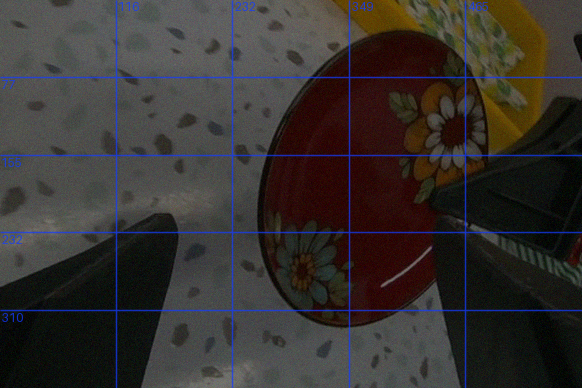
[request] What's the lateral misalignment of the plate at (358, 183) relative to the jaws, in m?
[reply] Right by 0.024 m.
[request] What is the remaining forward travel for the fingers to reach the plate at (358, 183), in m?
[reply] 0.069 m.
